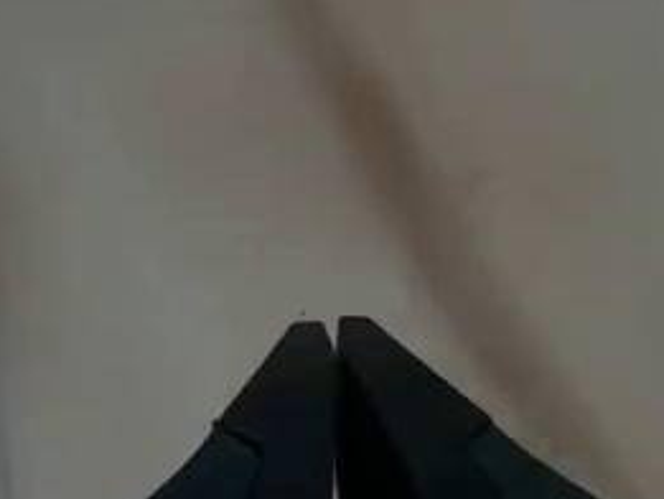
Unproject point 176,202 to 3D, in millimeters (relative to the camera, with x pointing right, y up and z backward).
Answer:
(-29, 9, -149)

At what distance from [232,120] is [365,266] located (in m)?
0.035

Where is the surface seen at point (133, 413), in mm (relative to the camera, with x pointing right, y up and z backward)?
(-40, -33, -163)

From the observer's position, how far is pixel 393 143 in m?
0.144

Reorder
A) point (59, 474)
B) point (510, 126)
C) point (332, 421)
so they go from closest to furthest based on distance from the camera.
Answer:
point (332, 421)
point (510, 126)
point (59, 474)

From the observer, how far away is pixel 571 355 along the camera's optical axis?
0.507 ft

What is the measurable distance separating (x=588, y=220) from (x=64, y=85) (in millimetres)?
94

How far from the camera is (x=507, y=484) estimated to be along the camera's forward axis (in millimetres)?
65

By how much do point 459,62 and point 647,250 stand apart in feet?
0.150

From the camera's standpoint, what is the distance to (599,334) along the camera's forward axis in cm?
15.3

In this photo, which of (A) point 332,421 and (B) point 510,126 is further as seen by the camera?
(B) point 510,126

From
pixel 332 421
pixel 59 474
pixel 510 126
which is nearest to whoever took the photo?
pixel 332 421

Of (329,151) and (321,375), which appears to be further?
(329,151)

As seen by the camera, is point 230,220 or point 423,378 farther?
point 230,220

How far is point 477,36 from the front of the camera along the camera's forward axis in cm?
13.8

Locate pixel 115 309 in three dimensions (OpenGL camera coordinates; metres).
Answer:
(-0.042, -0.011, -0.156)

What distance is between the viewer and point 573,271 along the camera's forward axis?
15.0 centimetres

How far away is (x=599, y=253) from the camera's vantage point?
148mm

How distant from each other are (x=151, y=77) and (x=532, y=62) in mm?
64

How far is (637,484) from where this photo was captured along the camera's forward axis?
16.2 cm

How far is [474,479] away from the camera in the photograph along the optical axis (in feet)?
0.217

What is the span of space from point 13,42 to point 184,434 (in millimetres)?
82

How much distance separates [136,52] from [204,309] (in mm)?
49
